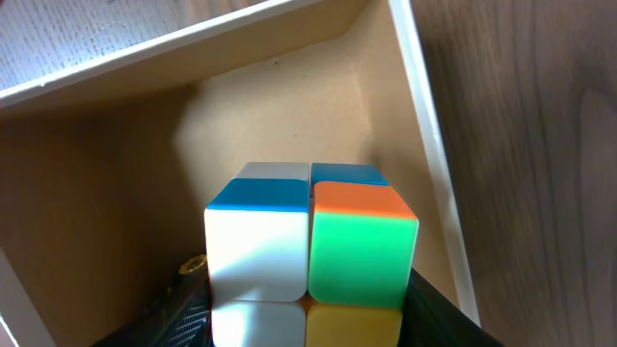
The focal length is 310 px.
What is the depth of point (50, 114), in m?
0.15
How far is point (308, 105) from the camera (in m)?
0.21
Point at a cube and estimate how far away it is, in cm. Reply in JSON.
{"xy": [364, 221], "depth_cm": 7.4}
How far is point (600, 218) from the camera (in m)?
0.24
